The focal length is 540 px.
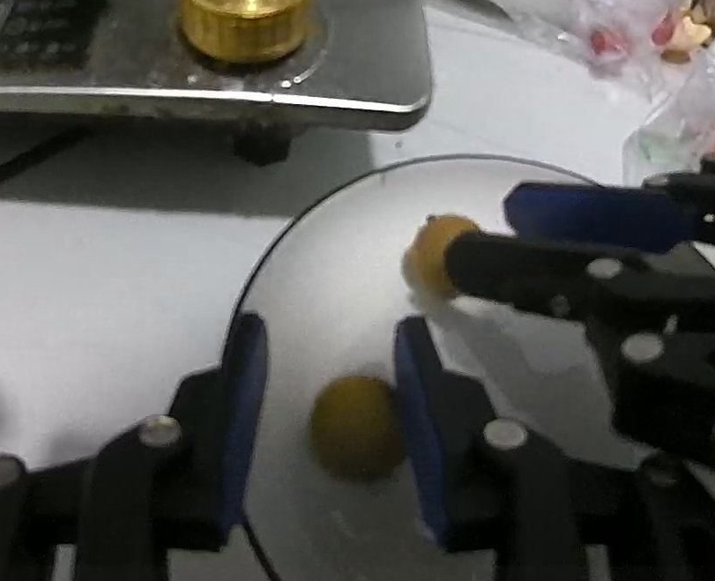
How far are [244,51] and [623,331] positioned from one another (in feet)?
0.372

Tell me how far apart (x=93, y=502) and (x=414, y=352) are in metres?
0.067

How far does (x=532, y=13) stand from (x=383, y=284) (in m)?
0.271

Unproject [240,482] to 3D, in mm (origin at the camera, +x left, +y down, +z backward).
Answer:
(18, 32, -82)

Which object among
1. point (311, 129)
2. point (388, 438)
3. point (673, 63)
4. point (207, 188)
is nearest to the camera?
point (388, 438)

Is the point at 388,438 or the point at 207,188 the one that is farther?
the point at 207,188

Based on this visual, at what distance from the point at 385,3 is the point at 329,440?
133 mm

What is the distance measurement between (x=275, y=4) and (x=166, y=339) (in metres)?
0.102

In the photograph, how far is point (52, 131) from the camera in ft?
0.655

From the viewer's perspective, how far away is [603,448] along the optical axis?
0.147m

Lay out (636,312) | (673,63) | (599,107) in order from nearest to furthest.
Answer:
(636,312), (599,107), (673,63)

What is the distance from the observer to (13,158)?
187 millimetres

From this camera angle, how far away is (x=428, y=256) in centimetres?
15.9

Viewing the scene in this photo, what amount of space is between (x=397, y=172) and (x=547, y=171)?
60mm

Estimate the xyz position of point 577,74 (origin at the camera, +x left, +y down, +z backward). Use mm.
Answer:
(-148, -137, -316)

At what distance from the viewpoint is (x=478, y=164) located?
0.596ft

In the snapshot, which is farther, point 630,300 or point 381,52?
point 381,52

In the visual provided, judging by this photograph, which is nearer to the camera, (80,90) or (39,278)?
(80,90)

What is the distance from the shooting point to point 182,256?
177 millimetres

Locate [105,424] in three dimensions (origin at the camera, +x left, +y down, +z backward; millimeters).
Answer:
(69, 40, -137)

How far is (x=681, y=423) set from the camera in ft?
0.230

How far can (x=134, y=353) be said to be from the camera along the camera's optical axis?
5.99 inches

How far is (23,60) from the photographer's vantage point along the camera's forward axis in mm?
127
